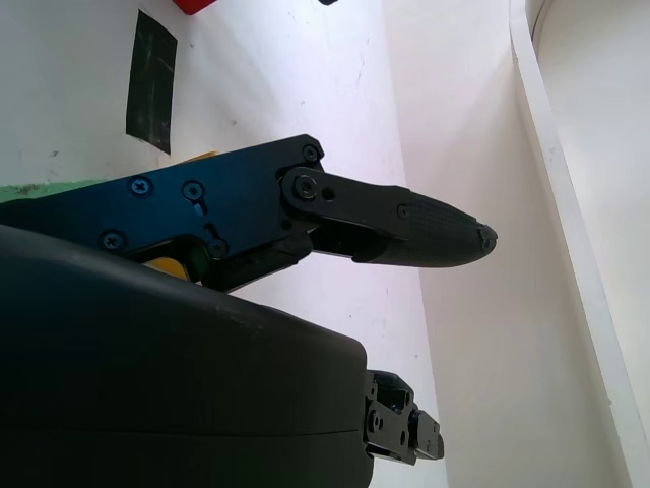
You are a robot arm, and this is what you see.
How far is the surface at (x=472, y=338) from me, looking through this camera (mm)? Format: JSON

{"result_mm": 668}

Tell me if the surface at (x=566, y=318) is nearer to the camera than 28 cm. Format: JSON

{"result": false}

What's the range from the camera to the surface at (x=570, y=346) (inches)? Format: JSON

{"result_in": 24.2}

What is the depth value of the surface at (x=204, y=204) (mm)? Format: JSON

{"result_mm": 81}

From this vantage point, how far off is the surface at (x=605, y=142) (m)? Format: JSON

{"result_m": 0.677}

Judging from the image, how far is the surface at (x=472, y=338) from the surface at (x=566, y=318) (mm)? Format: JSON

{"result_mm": 146}

